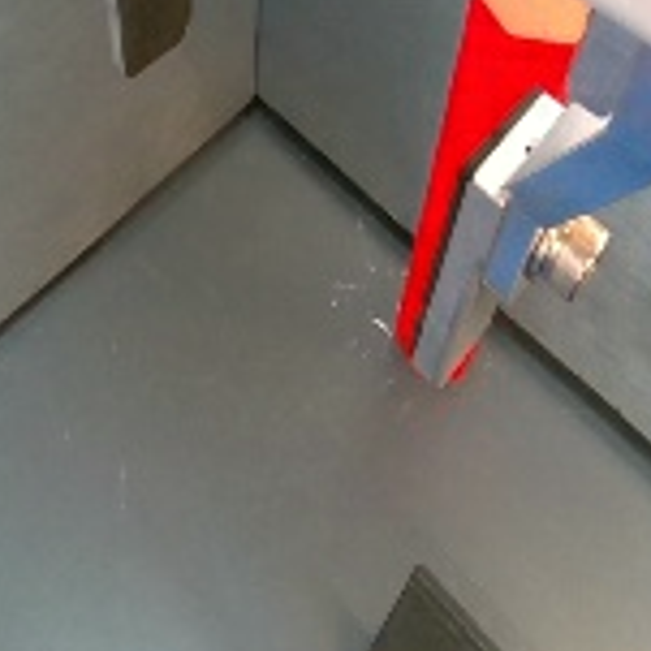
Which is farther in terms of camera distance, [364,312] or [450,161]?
[364,312]

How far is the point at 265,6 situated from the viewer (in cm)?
40.1

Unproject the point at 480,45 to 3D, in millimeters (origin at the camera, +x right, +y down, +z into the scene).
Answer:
(51, -70, 232)

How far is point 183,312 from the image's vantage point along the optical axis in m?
0.341

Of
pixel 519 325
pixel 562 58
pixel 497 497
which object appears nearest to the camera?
pixel 562 58

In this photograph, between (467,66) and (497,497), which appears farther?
(497,497)

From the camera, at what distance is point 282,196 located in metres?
0.382

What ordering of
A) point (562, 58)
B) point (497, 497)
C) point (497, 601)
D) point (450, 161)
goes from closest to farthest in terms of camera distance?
point (562, 58) → point (450, 161) → point (497, 601) → point (497, 497)

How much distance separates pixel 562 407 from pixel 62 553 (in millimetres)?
237

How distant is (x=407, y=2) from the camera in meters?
0.364

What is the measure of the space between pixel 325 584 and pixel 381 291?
0.122 m

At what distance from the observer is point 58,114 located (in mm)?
330

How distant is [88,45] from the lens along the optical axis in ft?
1.107

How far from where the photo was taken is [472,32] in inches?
9.21

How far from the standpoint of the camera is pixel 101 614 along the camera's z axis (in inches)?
10.71

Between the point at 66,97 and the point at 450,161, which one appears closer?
the point at 450,161

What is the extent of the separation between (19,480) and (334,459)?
0.144m

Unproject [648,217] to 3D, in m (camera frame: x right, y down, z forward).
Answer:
(0.144, -0.037, 0.323)

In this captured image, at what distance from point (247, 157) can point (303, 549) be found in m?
0.180

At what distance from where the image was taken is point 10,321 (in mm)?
328

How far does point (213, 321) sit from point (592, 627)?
0.646 ft

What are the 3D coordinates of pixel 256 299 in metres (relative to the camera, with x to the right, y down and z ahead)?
(-0.036, -0.010, 0.350)

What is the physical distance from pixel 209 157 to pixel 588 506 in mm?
240
